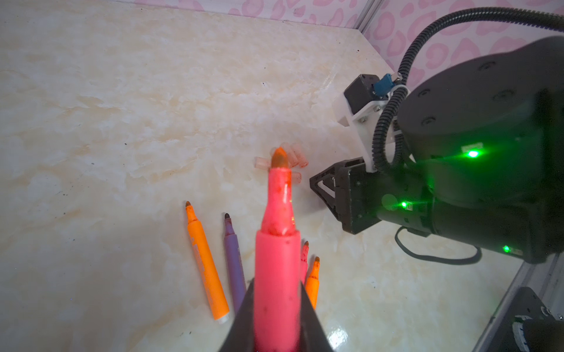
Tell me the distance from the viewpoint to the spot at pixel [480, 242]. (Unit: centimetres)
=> ~13.4 centimetres
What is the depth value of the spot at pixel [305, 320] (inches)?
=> ~2.7 inches
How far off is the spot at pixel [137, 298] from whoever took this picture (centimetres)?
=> ~18.5 centimetres
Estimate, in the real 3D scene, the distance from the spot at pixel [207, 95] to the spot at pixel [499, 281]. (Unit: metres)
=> ~0.583 metres
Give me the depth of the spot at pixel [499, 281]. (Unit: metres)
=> ~0.343 metres
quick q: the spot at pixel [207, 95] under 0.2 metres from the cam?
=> No
